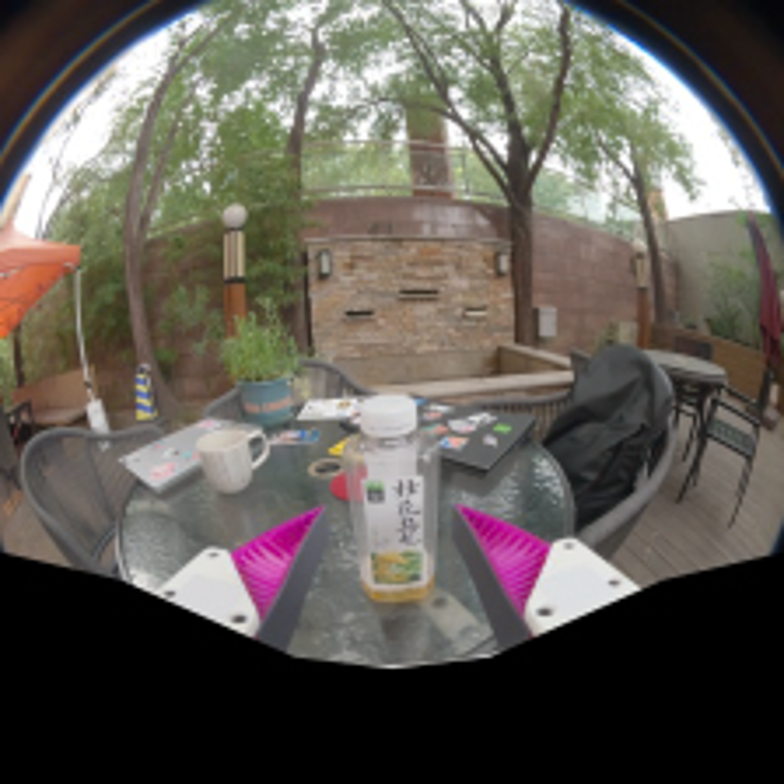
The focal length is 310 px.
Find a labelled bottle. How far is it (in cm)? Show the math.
Position in the image: (393, 519)
Endpoints: (351, 498), (435, 498)
Size in pixels = 435 - 351 = 84 px
Real size ~ 6.1 cm
Depth = focal length * real size / size in pixels = 310 * 6.1 / 84 = 22.5 cm
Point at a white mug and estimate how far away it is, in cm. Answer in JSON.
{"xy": [232, 456], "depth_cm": 40.1}
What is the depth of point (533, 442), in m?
0.556
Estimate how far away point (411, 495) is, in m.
0.207
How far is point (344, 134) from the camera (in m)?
2.879
